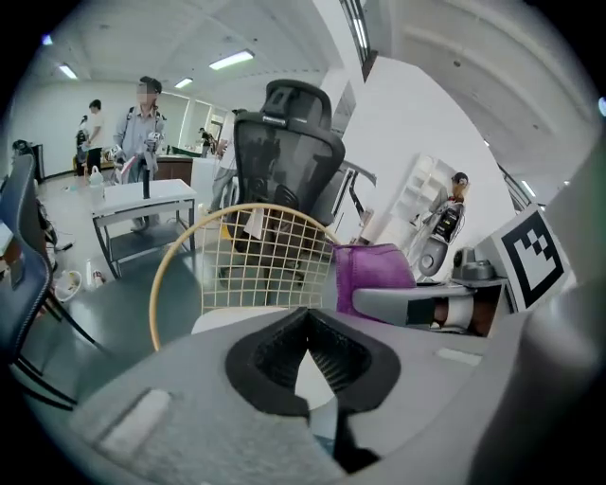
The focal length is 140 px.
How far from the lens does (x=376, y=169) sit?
7.055 ft

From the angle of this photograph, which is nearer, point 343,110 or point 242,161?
point 242,161

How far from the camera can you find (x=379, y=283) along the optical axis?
0.421 feet

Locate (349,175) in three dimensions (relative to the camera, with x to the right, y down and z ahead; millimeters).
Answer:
(436, -612, 1273)

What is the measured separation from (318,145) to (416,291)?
19.67 inches

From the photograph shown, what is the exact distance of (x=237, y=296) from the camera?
0.847 m

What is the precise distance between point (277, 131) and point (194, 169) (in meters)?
2.742

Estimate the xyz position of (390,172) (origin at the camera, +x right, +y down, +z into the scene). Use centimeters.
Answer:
(144.2, -111.6, 205.9)

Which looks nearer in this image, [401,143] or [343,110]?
[401,143]

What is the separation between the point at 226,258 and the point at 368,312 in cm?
120.3

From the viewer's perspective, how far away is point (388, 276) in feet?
0.422

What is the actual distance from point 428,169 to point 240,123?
2.591 metres

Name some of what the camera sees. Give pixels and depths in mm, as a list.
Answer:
- black office chair [290, 151]: 485 mm
- cloth [372, 275]: 135 mm

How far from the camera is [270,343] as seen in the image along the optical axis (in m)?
0.061

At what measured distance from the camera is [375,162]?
2.131 m

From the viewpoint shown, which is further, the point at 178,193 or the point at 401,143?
the point at 401,143

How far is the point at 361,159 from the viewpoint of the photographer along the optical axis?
87.53 inches

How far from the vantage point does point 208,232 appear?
1.733 meters
